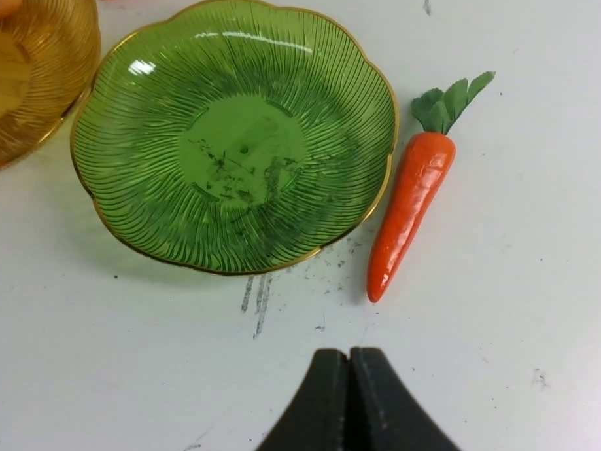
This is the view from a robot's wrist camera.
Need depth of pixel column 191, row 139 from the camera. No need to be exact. 50 centimeters or so.
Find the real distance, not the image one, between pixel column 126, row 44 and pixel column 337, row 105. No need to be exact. Best guess: 18 centimeters.
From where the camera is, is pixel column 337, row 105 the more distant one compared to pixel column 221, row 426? Yes
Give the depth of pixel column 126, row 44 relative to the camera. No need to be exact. Somewhere near 49 centimeters.
